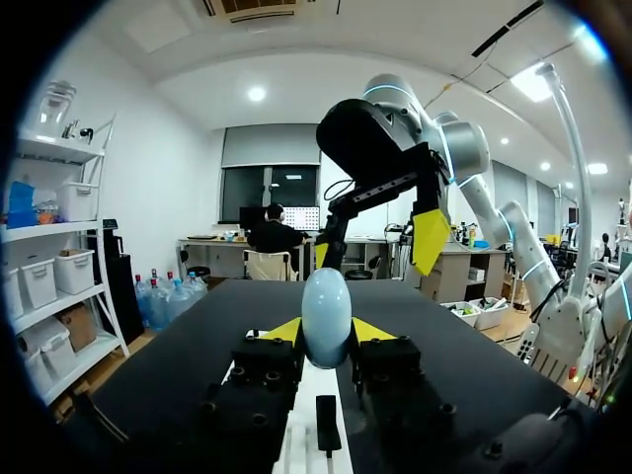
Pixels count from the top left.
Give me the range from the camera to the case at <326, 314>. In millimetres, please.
96 mm

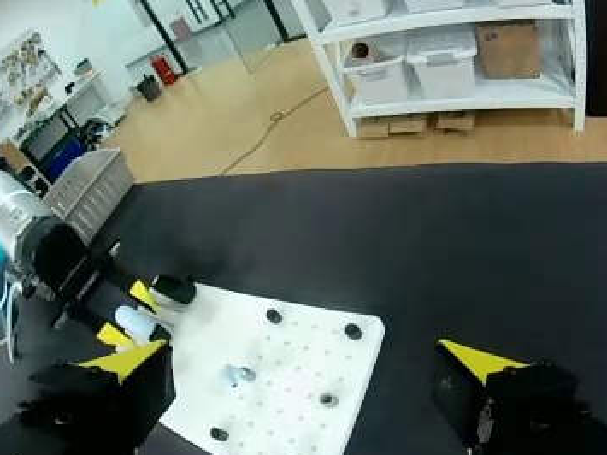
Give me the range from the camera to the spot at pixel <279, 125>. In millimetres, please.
2213 mm

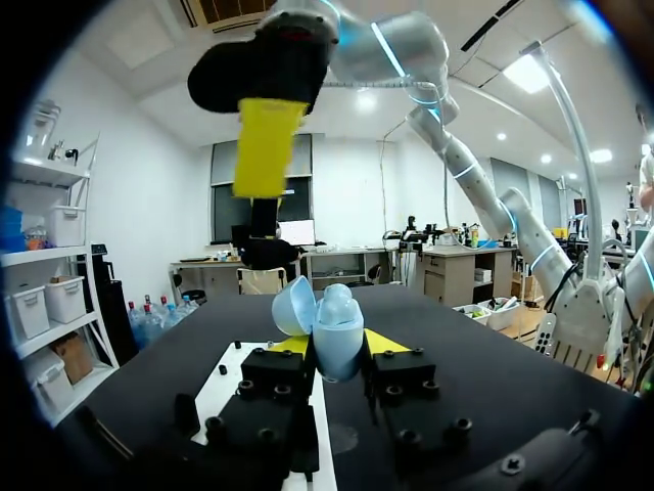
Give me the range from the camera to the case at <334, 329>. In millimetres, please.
85 mm

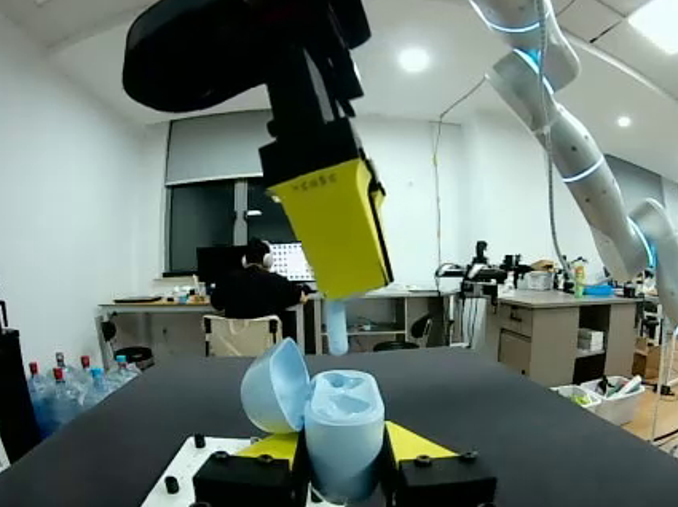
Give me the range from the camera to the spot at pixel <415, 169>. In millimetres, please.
3048 mm

